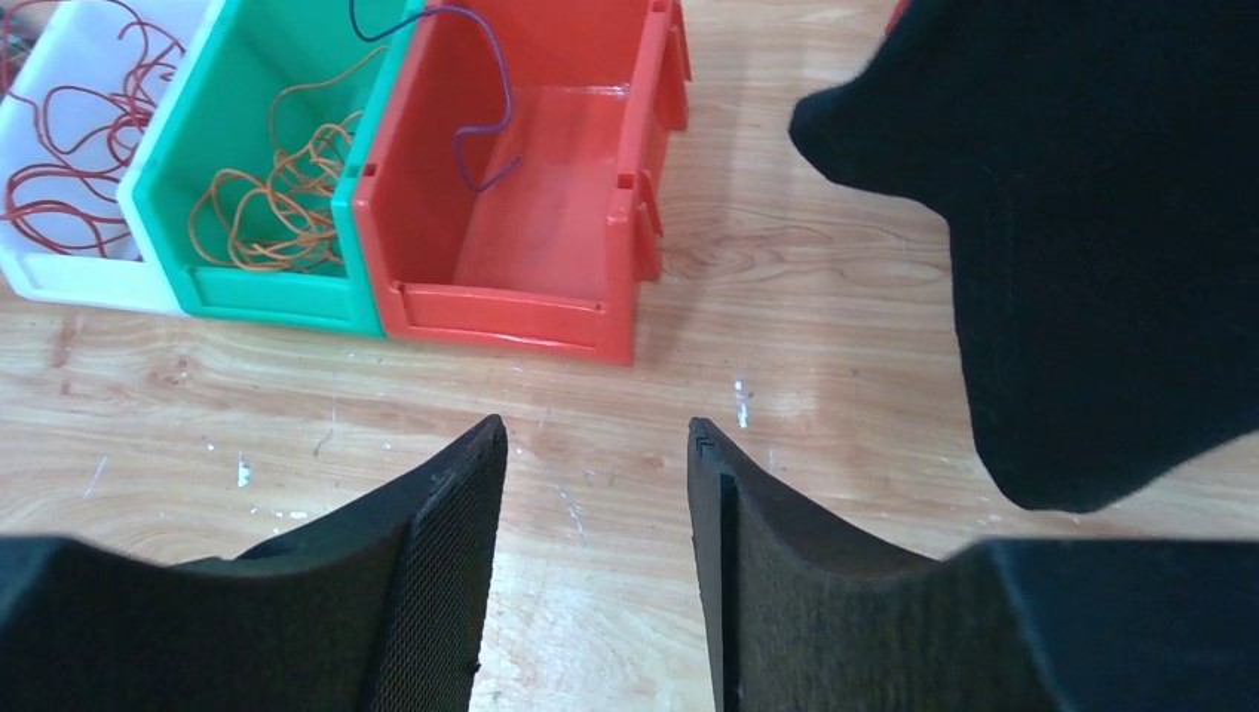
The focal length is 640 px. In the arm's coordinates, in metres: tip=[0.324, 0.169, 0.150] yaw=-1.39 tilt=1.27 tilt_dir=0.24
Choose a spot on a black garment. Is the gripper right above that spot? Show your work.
Black garment: pixel (1056, 117)
Going straight down, the gripper lands at: (677, 519)
Gap right in the picture: about 0.085 m
Gap up in the picture: about 0.031 m
Picture right, in the arm's axes = (cos(yaw), sin(yaw)) = (cos(-1.39), sin(-1.39)) = (0.180, -0.984)
Picture up, in the arm's axes = (-sin(yaw), cos(yaw)) = (0.984, 0.180)
Move = gap right * picture right + gap up * picture up = 0.085 * (0.180, -0.984) + 0.031 * (0.984, 0.180) = (0.046, -0.078) m
Target = tip + move = (0.324, 0.169) + (0.046, -0.078) = (0.370, 0.091) m
Length of the move = sqrt(0.046^2 + (-0.078)^2) = 0.091 m
Lined up (within 0.02 m)? 0.091 >= 0.02, so no
